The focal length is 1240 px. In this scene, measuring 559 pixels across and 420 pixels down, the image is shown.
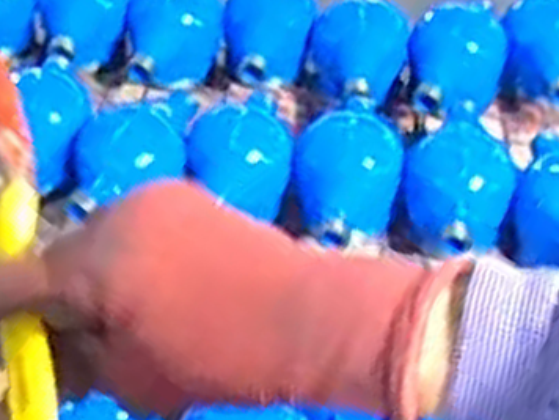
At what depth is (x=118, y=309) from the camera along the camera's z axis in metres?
0.40

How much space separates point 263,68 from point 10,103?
638mm

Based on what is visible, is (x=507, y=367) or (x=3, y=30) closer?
(x=507, y=367)

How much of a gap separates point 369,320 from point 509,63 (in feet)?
2.35

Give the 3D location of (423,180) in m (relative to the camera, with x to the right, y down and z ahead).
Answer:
(0.107, -0.022, 0.931)

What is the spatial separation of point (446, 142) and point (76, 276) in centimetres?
57.0

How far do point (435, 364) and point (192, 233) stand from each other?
0.292 ft

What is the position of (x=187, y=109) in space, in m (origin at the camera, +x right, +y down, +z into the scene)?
(-0.074, -0.081, 0.997)

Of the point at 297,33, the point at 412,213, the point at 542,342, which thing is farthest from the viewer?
the point at 297,33

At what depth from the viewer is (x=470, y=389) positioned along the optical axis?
1.330 feet

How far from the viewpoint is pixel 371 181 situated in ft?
3.08

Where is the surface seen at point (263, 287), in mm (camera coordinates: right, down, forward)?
(-5, 25, 405)

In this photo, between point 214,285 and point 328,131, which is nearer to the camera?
point 214,285

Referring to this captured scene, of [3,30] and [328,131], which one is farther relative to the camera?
[3,30]

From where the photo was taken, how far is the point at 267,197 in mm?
939

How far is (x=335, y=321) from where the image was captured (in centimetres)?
40.9

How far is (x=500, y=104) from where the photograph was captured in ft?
3.66

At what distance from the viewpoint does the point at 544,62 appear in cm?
107.9

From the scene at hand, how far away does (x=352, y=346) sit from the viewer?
408mm

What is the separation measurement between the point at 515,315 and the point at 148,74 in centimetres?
68.3

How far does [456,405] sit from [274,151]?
1.772 ft

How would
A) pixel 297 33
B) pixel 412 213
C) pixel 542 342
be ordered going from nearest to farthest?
pixel 542 342, pixel 412 213, pixel 297 33

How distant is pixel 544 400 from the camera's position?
1.291ft
